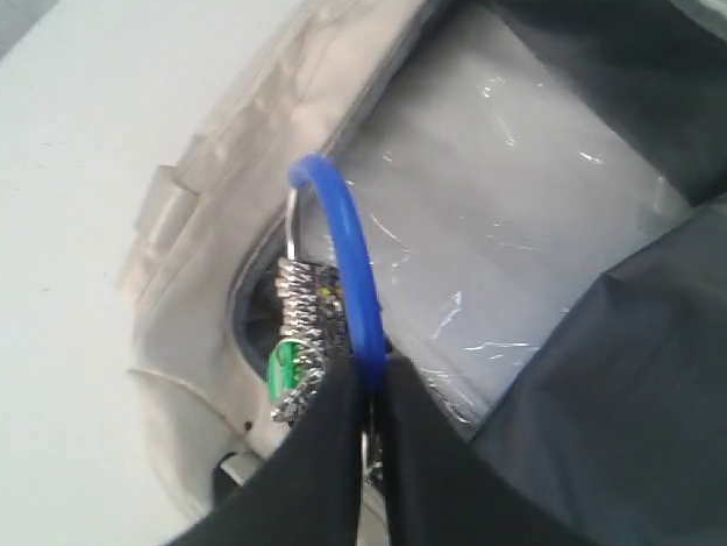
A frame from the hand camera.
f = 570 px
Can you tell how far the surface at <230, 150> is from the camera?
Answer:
34.7 cm
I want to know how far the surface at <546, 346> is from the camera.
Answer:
33.2 cm
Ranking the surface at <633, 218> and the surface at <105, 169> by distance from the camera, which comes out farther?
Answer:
the surface at <105, 169>
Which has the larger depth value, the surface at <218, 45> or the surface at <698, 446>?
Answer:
the surface at <218, 45>
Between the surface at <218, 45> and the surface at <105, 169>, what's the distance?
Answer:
15.1 cm
